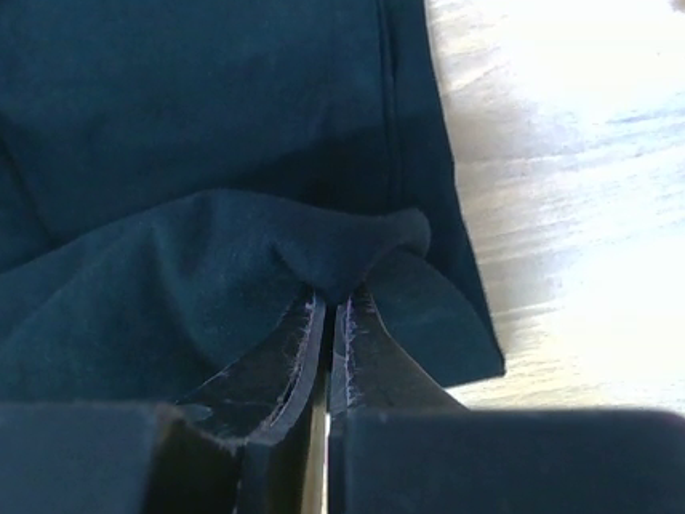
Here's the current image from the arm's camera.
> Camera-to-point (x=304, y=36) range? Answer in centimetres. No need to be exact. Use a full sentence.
The distance from the camera to point (x=304, y=36) comes out to 26 centimetres.
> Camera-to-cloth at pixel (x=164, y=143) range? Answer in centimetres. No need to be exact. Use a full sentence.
The distance from the camera to the cloth at pixel (x=164, y=143) comes out to 29 centimetres.
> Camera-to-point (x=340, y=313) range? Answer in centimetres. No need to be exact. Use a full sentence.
The distance from the camera to point (x=340, y=313) comes out to 12 centimetres.
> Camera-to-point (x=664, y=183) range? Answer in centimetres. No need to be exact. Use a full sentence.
The distance from the camera to point (x=664, y=183) comes out to 26 centimetres.
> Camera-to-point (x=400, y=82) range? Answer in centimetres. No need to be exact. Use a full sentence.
The distance from the camera to point (x=400, y=82) comes out to 26 centimetres.
